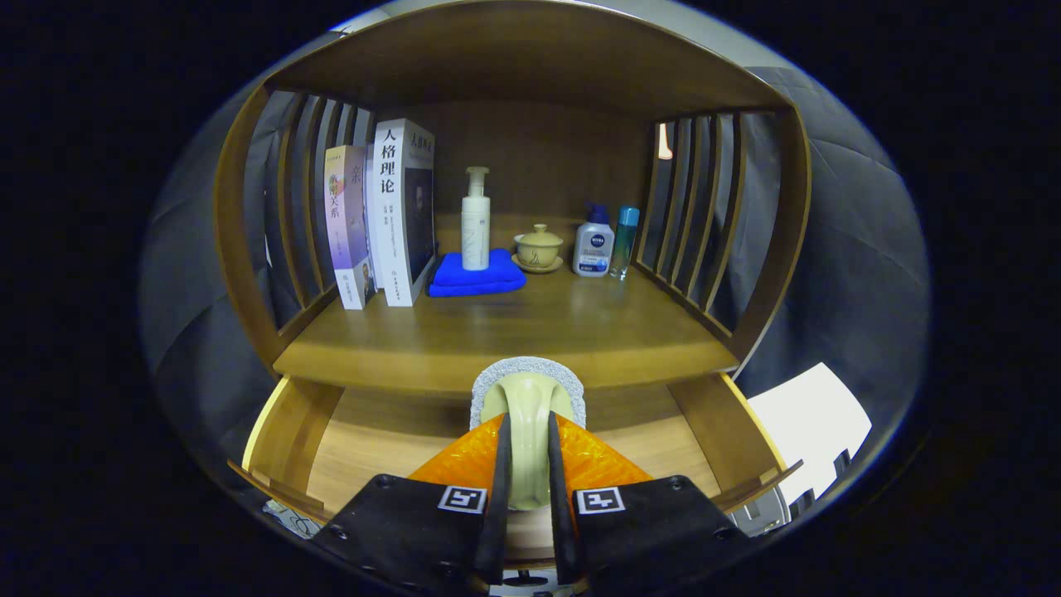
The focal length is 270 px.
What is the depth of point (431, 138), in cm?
31.8
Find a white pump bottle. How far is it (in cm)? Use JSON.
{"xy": [475, 220], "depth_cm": 36.8}
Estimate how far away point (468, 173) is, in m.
0.34
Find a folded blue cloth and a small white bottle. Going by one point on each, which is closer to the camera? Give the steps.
Folded blue cloth: at (477, 278), depth ≈ 36.6 cm
Small white bottle: at (593, 243), depth ≈ 42.0 cm
Comparison: 36.6 < 42.0
Answer: folded blue cloth
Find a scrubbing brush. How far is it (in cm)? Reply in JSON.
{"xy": [528, 398], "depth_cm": 14.6}
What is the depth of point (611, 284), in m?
0.44
